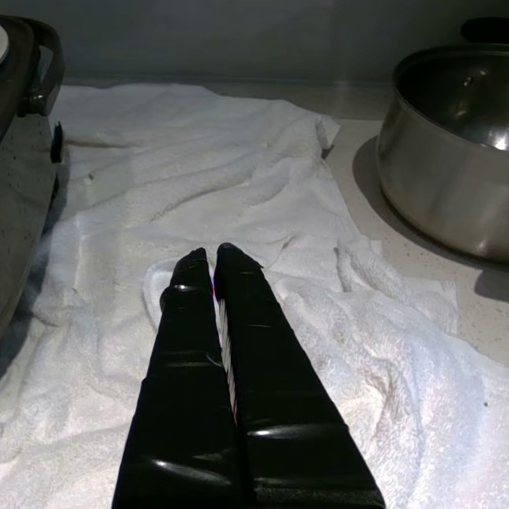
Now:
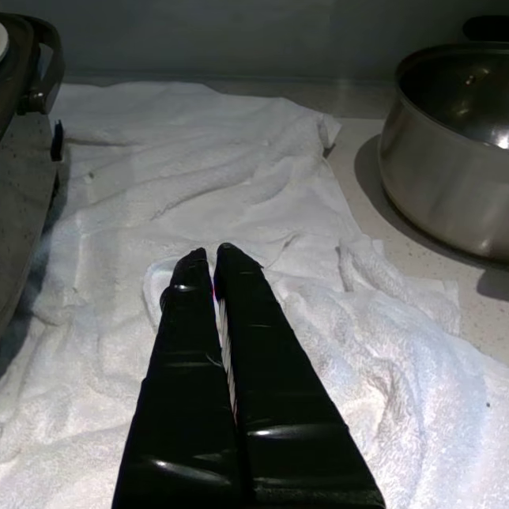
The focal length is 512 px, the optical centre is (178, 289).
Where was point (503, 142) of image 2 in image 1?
[501, 143]
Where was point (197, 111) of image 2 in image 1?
[197, 113]
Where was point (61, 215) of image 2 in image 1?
[60, 216]
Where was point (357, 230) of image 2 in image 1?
[355, 231]
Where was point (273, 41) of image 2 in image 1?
[271, 43]
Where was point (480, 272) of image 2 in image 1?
[477, 272]
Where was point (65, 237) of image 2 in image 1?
[65, 238]
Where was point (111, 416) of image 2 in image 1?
[111, 416]
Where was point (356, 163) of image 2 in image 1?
[354, 164]
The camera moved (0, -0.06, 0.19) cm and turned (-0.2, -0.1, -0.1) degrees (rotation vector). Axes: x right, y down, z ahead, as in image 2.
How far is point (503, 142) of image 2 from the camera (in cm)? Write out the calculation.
Match in image 1: (501, 143)
Lens distortion: small
Corrected for the turn = (501, 143) rotated by (0.2, 0.1, 0.1) degrees = (503, 141)
Parallax in y = 141 - 142 = -1 px, too small to triangulate
Depth ≈ 51.8 cm
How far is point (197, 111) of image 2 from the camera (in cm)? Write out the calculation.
Match in image 1: (197, 113)
Lens distortion: small
Corrected for the turn = (197, 113) rotated by (0.2, 0.1, 0.1) degrees = (198, 111)
Parallax in x = 198 - 197 = 1 px, too small to triangulate
Depth ≈ 59.4 cm
